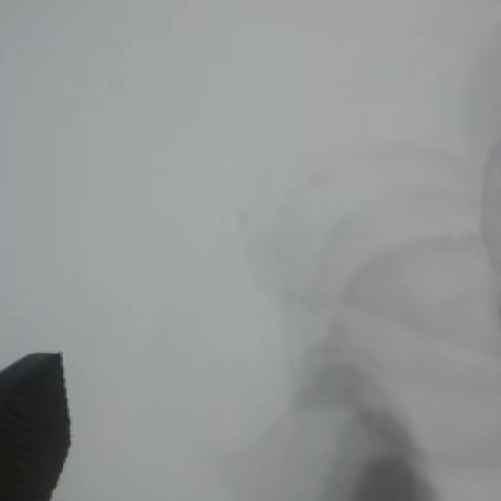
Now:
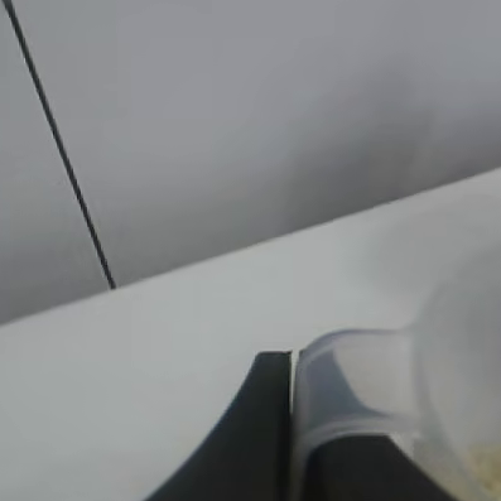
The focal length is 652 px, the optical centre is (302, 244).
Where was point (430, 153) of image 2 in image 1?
out of view
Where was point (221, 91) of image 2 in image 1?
out of view
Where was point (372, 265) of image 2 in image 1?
out of view
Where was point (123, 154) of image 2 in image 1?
out of view
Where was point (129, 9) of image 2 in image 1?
out of view
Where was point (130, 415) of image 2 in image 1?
[179, 41]
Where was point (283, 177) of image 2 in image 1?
out of view
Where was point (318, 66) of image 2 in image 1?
out of view
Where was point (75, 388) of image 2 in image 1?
[121, 19]
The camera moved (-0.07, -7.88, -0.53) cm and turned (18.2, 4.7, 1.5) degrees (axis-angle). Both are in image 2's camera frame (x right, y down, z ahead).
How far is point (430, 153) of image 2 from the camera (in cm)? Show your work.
Match in image 1: out of view, so can't triangulate
Estimated depth ≈ 53.0 cm
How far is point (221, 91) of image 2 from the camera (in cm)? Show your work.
Match in image 1: out of view, so can't triangulate
Estimated depth ≈ 44.0 cm
